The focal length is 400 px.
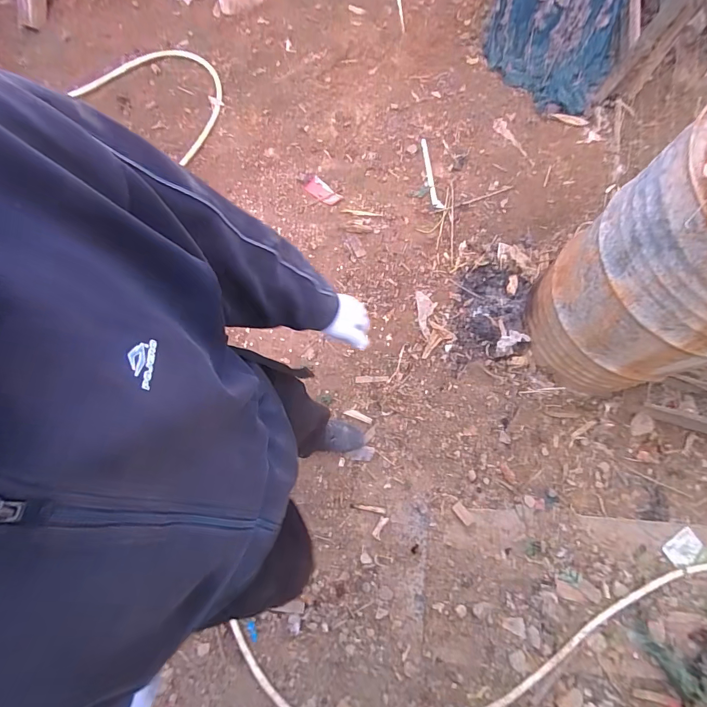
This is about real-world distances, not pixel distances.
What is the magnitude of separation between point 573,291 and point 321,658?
1.367 m

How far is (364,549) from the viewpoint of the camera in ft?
4.446

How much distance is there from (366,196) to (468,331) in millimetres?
649

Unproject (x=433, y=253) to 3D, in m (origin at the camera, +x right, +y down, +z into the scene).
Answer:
(0.313, -0.388, 1.550)

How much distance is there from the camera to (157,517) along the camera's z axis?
29.2 centimetres

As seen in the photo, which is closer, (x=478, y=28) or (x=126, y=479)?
(x=126, y=479)

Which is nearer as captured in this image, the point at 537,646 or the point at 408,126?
the point at 537,646

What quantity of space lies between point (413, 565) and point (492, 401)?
620 mm

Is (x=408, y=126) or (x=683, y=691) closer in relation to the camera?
(x=683, y=691)

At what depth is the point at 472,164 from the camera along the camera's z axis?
5.113ft

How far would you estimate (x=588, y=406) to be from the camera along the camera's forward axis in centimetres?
142.7

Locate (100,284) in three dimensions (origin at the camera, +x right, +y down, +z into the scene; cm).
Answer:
(-16.3, -4.4, 26.3)

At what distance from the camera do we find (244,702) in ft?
4.058

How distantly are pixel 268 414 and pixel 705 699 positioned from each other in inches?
59.84

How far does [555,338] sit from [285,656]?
1325 mm

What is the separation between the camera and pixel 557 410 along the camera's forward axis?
1.436 metres

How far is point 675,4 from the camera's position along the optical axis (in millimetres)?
1238

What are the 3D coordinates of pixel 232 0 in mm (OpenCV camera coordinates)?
(-443, -1300, 1478)

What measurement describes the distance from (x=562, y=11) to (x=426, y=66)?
51.3 centimetres

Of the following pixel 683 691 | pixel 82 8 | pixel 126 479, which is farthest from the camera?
pixel 82 8

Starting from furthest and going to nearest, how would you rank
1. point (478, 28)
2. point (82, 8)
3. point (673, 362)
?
point (478, 28) → point (82, 8) → point (673, 362)

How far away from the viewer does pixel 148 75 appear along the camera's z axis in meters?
1.518

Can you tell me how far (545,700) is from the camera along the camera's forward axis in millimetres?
1213
